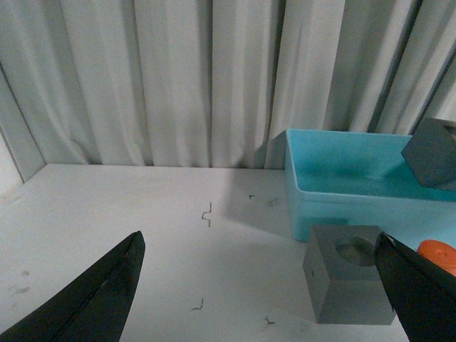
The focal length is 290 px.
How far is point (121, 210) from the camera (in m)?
0.524
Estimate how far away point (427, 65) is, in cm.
50.3
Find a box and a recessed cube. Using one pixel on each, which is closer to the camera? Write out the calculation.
Box: pixel (349, 178), depth ≈ 62.7 cm
Recessed cube: pixel (344, 283), depth ≈ 30.2 cm
Compare the depths: 30.2 < 62.7
Closer to the camera: recessed cube
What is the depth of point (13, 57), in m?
0.507
